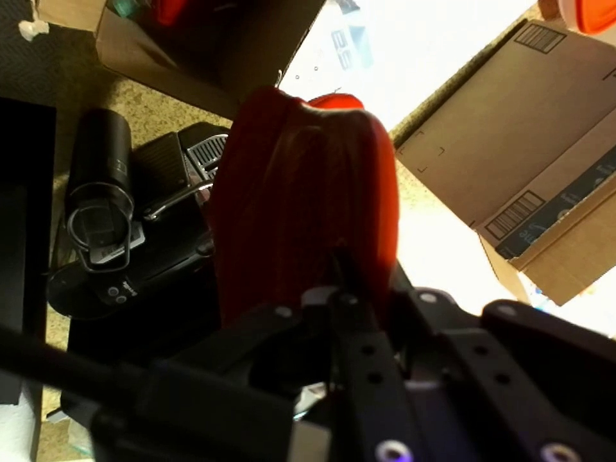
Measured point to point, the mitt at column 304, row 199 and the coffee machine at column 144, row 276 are 44.5 centimeters apart.
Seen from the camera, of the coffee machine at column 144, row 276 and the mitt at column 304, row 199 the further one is the coffee machine.
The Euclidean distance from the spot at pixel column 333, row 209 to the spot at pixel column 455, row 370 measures 8.1 centimeters.
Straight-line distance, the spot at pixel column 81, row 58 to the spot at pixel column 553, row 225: 65.7 centimeters.
